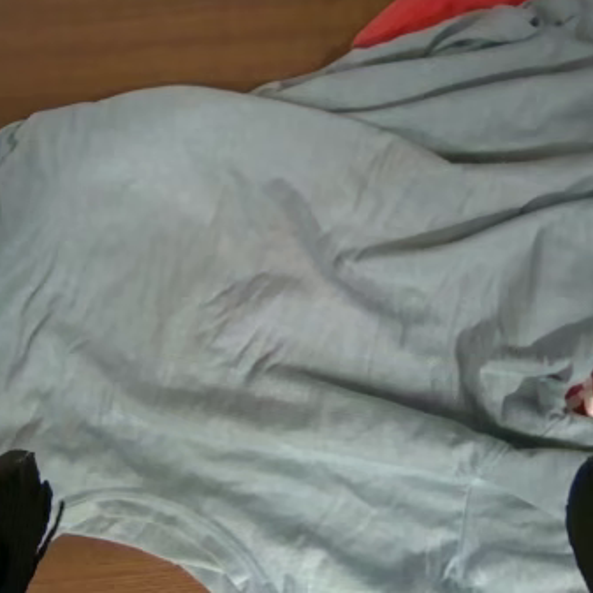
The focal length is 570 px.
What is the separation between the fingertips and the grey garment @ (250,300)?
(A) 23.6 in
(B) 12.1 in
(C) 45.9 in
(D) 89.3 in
B
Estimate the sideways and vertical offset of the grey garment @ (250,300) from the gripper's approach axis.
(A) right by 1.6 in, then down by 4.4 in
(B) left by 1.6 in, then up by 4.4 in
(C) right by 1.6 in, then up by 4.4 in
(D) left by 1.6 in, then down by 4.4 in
D
